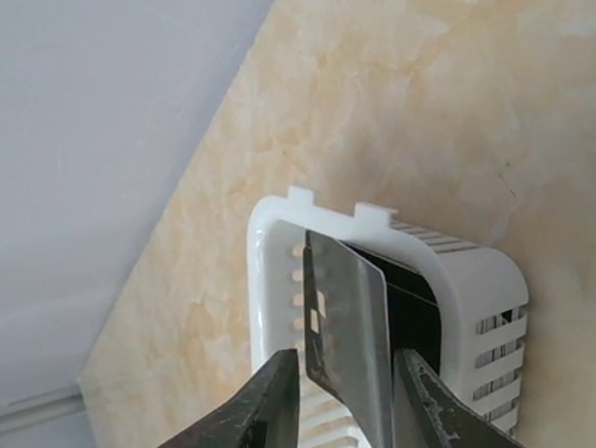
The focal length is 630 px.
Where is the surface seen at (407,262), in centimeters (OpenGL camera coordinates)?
(2.8, -1.0, -15.8)

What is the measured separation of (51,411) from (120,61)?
2.101ft

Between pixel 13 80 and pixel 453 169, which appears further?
pixel 13 80

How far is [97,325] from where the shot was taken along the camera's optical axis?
61.8cm

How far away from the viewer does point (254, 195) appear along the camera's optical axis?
308 mm

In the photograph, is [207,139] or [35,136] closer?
[35,136]

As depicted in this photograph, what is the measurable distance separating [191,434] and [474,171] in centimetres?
12.5

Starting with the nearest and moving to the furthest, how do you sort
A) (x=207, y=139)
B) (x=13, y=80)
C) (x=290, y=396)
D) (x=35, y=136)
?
(x=290, y=396)
(x=13, y=80)
(x=35, y=136)
(x=207, y=139)

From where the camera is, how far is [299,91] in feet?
0.855

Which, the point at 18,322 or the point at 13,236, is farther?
the point at 18,322

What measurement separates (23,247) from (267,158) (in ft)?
0.679

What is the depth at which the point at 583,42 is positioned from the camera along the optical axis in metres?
0.149

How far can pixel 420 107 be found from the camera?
20.1cm

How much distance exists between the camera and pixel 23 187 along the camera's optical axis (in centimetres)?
34.7

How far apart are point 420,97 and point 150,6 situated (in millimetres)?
121

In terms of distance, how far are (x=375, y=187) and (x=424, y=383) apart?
0.401ft

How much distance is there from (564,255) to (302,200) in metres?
0.079

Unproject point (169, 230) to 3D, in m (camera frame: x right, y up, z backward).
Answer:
(-0.082, -0.005, -0.417)

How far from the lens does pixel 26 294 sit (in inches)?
19.24

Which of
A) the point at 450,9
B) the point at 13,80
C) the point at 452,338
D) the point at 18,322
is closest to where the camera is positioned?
the point at 452,338

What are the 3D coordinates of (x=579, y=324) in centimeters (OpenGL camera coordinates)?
(7.6, -2.7, -15.9)

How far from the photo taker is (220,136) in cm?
33.0

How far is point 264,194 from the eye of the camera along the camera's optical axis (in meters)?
0.300
